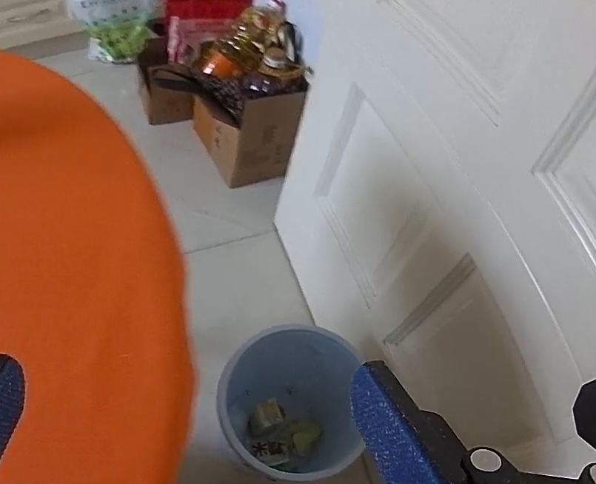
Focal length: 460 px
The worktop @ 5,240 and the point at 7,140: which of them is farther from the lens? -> The point at 7,140
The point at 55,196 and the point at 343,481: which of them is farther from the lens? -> The point at 343,481
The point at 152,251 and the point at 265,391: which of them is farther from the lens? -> The point at 265,391
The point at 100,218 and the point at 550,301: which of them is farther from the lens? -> The point at 550,301
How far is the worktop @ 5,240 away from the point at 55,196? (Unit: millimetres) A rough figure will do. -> 38 mm
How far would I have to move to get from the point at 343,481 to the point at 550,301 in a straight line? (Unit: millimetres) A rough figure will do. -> 596 mm
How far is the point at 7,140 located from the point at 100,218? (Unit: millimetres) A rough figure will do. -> 96 mm
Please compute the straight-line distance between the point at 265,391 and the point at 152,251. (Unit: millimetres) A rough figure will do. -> 654 mm
